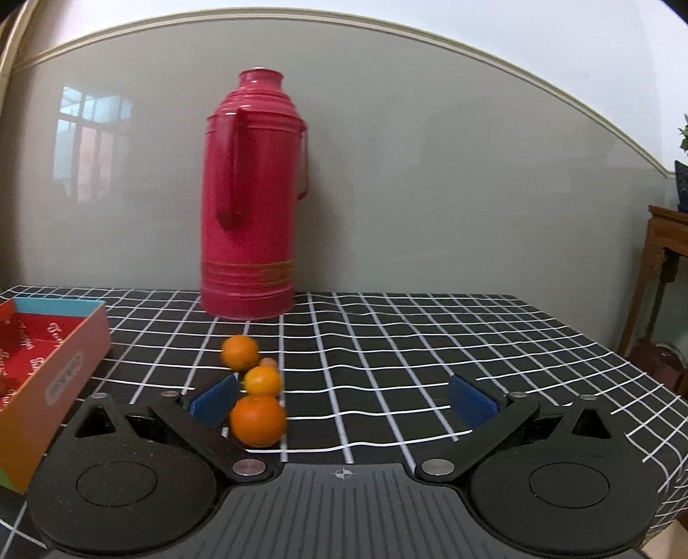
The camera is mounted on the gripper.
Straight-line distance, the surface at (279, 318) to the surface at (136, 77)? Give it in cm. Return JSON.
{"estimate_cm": 53.7}
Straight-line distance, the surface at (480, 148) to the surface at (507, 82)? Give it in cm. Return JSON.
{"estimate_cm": 20.1}
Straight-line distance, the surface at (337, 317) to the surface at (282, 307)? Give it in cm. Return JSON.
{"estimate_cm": 8.1}
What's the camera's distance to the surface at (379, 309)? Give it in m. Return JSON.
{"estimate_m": 0.511}
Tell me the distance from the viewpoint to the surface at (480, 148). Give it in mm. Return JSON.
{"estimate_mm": 568}
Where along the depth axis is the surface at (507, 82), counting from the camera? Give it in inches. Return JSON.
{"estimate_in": 21.0}
